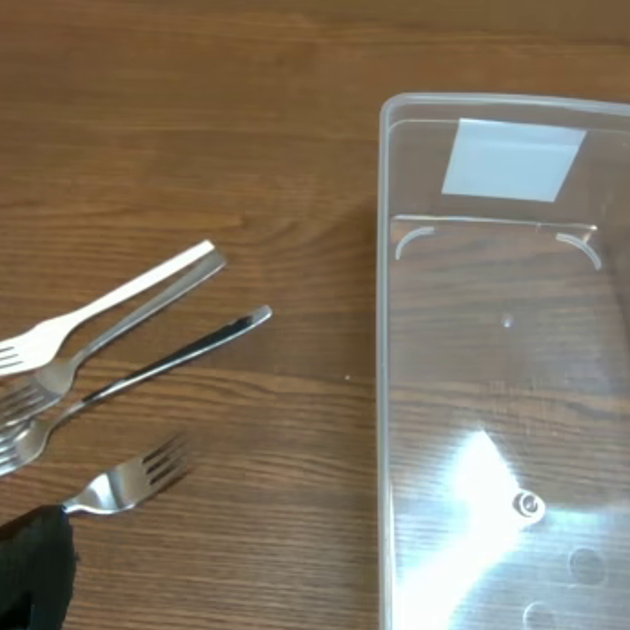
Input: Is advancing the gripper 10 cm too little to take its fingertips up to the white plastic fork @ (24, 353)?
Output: Yes
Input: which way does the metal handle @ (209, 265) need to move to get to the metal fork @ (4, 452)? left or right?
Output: left
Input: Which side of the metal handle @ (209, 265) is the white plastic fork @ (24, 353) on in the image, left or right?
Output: left
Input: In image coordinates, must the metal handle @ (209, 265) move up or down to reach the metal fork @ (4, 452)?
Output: down
